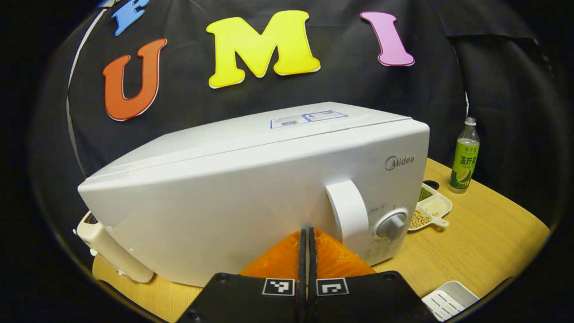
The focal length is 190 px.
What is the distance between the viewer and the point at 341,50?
0.475m

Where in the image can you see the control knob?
[392,225]

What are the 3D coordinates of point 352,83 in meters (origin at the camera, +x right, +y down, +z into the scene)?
(0.210, -0.289, 0.519)

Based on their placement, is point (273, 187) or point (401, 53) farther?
point (401, 53)

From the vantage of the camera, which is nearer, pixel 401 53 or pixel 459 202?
pixel 459 202

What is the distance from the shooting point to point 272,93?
1.658 ft

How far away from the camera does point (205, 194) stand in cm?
11.0

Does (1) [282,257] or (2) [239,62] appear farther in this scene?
(2) [239,62]

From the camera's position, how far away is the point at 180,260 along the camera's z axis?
0.462ft

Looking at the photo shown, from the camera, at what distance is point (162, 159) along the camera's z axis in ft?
0.454

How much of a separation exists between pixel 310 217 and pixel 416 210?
0.282m

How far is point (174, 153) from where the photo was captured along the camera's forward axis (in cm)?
14.6

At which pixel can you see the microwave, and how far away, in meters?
(255, 195), 0.114 meters

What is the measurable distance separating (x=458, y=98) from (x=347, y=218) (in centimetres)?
82.4

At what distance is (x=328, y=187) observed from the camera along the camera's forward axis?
0.117 metres

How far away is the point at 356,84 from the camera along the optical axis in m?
0.520

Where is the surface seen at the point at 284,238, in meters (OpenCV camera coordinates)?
(-0.003, 0.070, 0.135)

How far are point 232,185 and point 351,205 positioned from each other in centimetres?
7.6

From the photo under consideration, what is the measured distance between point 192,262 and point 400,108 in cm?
71.8
